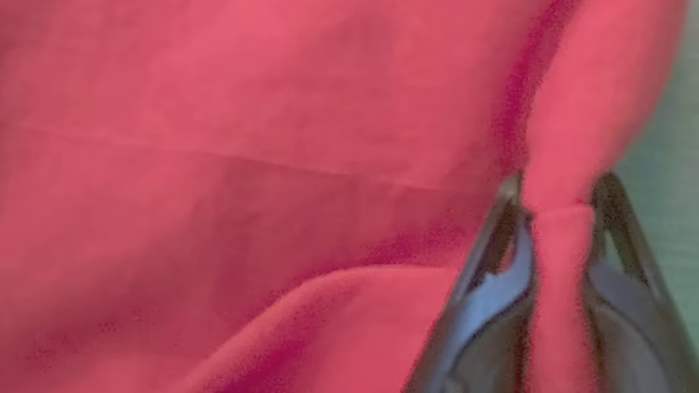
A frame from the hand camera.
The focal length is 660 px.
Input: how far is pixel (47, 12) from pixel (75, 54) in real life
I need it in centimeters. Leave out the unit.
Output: 0.9
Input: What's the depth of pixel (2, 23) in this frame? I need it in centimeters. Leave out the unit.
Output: 13.5
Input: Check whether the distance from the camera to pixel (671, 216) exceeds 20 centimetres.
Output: No
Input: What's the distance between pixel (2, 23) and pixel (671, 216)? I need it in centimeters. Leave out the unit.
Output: 13.0
